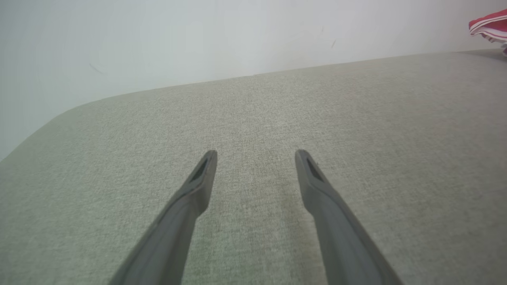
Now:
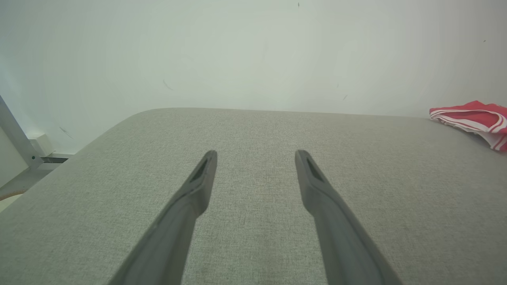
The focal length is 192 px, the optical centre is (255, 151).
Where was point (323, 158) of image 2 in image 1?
[337, 143]
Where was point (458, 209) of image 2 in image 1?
out of view
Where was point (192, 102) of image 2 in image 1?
[138, 85]
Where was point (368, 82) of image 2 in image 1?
[363, 17]
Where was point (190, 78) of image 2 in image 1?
[125, 53]
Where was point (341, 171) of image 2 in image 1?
[376, 162]
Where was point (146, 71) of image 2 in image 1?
[63, 55]
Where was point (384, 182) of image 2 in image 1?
[455, 170]
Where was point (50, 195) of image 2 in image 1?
out of view
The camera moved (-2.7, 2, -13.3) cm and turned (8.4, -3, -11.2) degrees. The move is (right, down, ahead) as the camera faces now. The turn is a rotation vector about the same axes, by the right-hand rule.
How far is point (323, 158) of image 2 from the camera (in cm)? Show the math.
In image 1: (337, 143)
Lens distortion: small
With the camera's turn undone = (337, 143) rotated by (-8.4, 3, 11.2) degrees = (347, 189)
Parallax in y = 189 - 158 = 31 px
Pixels from centre = 189 - 151 = 38 px
Depth = (focal length * move down - pixels from centre * move ahead) / parallax = (192 * 2 - 38 * (-13.3)) / 31 = (384 - (-505.4)) / 31 = 889.4 / 31 = 28.7 cm
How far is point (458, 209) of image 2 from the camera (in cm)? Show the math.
In image 1: out of view, so can't triangulate
Depth by eye: about 22.0 cm
